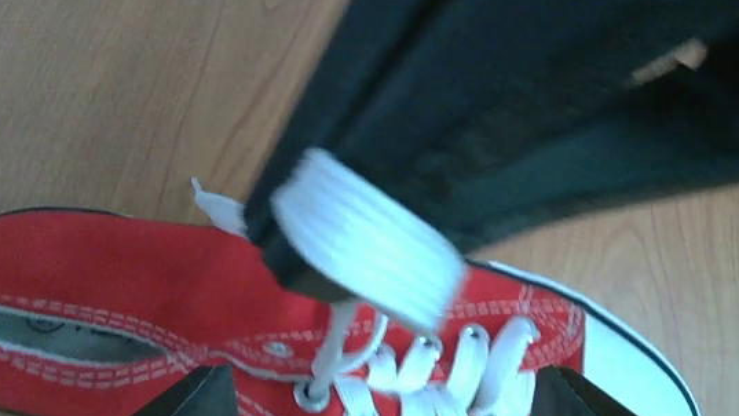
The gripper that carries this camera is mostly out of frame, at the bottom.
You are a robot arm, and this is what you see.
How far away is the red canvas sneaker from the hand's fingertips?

0.098 m

